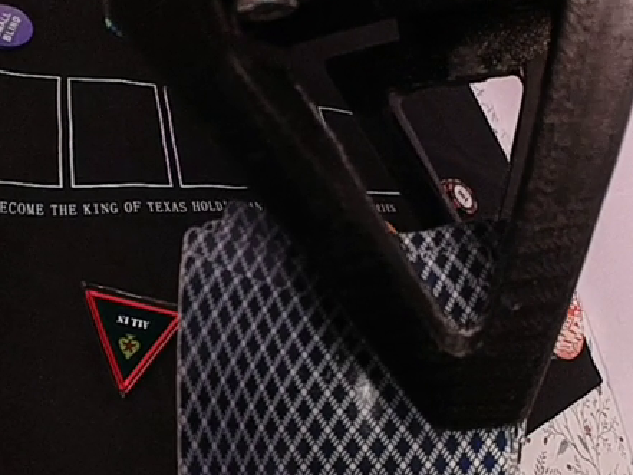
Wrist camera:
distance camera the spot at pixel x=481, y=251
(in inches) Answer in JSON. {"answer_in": 2.7}
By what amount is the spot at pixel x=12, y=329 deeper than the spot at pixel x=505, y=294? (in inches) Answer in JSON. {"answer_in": 6.5}
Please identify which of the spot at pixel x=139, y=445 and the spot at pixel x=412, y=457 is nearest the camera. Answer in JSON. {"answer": "spot at pixel x=412, y=457"}
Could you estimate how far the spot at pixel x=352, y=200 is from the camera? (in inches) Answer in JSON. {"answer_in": 2.4}
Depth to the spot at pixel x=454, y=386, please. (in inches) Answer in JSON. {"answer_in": 2.5}
